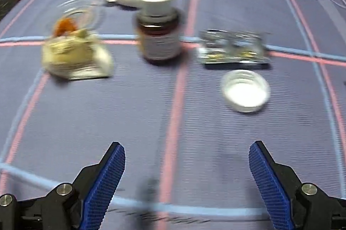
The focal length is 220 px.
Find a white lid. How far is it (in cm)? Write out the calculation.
Position in the image: (246, 90)
Edges: (220, 91), (270, 91)
Apparent size = 270 - 220 = 50 px
True size ≈ 4.5 cm
Depth = focal length × true size / apparent size = 220 × 4.5 / 50 = 19.8 cm
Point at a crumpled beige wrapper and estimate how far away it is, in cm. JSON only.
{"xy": [74, 57], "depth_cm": 18.7}
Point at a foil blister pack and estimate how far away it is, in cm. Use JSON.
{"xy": [233, 48], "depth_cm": 22.8}
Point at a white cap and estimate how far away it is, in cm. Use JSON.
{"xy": [159, 2], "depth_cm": 16.5}
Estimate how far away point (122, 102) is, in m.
0.187
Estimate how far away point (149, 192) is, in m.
0.143
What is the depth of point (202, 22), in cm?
25.7
